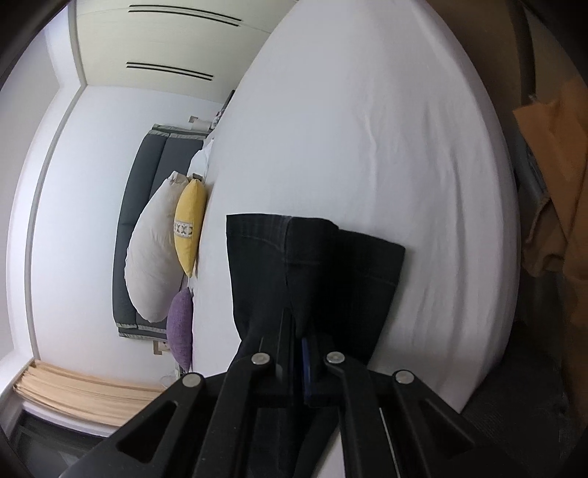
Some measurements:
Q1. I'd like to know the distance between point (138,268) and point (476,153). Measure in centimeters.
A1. 150.1 cm

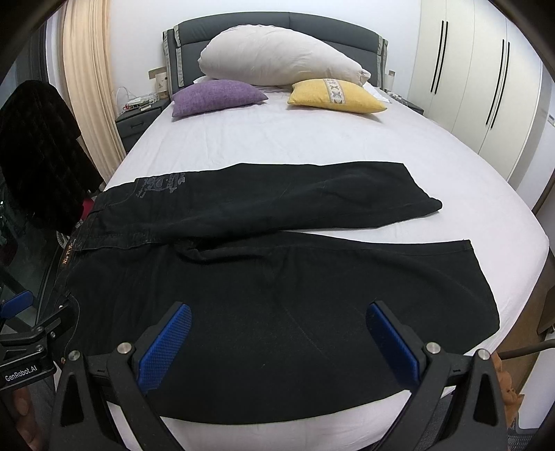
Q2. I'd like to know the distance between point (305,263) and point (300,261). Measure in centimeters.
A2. 0.6 cm

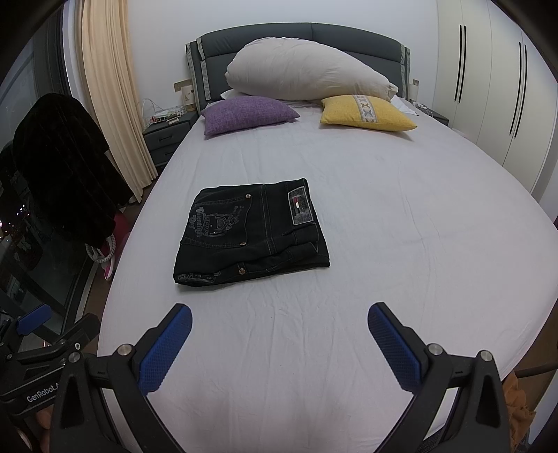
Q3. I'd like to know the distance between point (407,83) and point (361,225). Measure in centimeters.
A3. 215.5 cm

